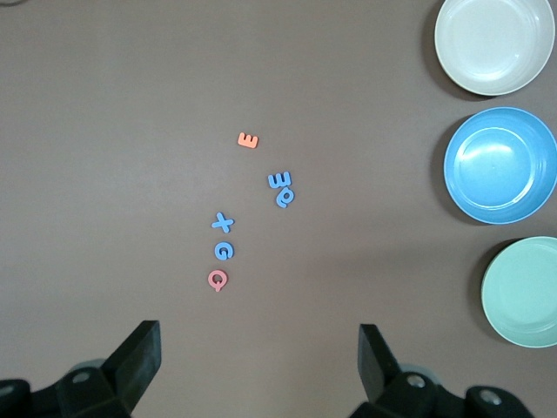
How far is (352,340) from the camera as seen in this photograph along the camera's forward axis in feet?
2.012

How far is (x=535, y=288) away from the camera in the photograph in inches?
23.68

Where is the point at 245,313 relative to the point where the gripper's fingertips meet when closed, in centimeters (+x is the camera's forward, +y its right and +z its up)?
(44.5, -5.4, -12.1)

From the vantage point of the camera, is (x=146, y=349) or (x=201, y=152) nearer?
(x=146, y=349)

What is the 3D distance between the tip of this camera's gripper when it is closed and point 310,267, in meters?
0.446

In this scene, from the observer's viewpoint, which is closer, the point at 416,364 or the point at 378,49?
the point at 378,49

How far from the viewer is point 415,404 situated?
9.4 centimetres

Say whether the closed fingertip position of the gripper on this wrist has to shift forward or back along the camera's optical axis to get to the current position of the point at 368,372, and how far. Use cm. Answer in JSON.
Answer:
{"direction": "back", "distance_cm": 3.2}

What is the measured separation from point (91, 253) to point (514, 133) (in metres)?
0.775

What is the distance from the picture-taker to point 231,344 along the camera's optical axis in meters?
0.614

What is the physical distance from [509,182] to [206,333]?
0.603 m

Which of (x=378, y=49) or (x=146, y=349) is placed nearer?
(x=146, y=349)

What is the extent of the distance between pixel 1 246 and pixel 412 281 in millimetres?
743

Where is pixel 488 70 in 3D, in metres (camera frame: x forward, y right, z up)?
(0.579, 0.359, 0.247)

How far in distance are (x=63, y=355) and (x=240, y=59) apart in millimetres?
623

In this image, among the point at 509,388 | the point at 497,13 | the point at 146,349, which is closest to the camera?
the point at 146,349

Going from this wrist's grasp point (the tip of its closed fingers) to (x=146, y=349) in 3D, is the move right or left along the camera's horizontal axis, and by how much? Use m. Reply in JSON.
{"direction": "left", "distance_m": 0.044}

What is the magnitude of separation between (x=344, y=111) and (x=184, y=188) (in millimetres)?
310

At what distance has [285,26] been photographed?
1.891 feet

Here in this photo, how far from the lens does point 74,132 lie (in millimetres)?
587

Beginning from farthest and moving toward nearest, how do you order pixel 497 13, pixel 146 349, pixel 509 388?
1. pixel 509 388
2. pixel 497 13
3. pixel 146 349

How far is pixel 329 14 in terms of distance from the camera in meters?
0.575

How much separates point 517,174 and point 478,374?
1.218 ft

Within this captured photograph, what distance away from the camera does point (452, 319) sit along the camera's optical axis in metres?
0.611

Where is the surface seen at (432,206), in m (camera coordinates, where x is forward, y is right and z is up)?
(0.598, 0.270, 0.011)

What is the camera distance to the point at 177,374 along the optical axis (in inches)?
24.31

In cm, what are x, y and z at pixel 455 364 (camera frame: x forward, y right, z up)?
(61.7, 32.2, -28.0)
